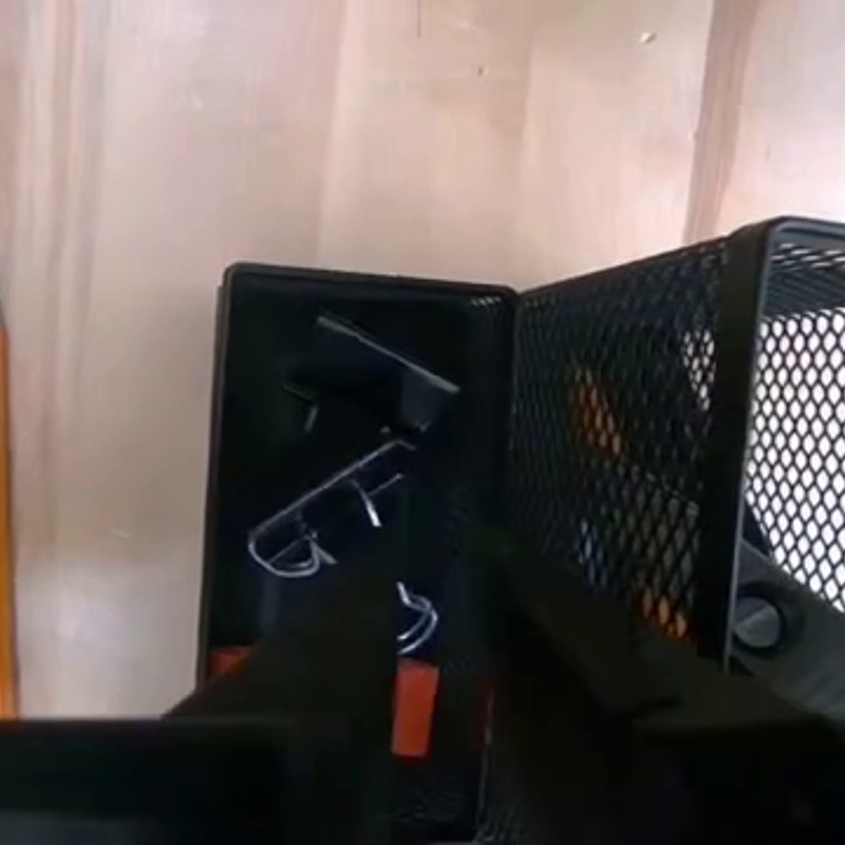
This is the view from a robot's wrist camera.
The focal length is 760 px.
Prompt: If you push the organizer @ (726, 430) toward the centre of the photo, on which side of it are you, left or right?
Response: right

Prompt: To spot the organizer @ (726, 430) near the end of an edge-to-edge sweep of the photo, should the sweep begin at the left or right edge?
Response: left

